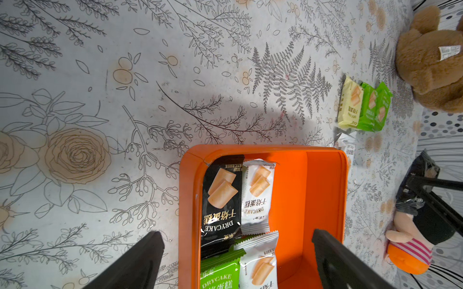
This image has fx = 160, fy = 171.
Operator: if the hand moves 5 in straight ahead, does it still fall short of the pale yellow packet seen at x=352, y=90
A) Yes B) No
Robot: A
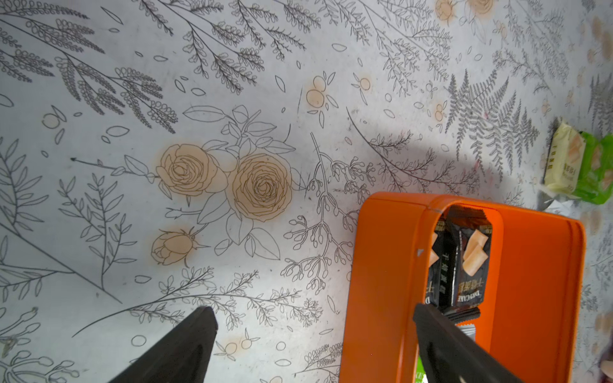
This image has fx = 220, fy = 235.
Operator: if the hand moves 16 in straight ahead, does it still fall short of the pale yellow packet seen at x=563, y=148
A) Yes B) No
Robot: B
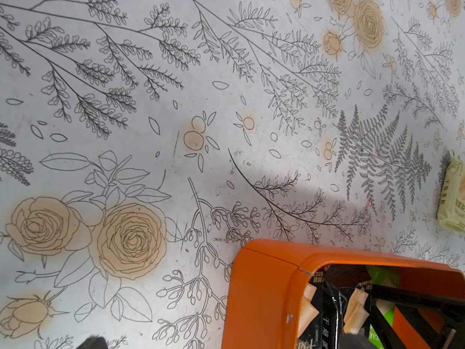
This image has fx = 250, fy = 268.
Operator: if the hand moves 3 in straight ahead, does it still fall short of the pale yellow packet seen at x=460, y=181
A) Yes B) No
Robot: A
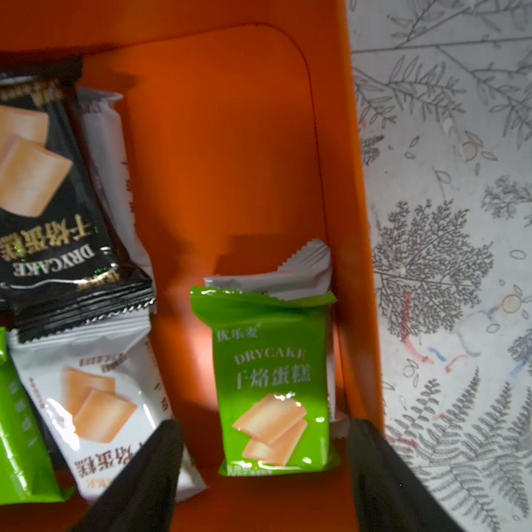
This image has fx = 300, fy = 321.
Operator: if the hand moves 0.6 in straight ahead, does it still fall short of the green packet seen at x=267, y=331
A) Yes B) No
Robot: A
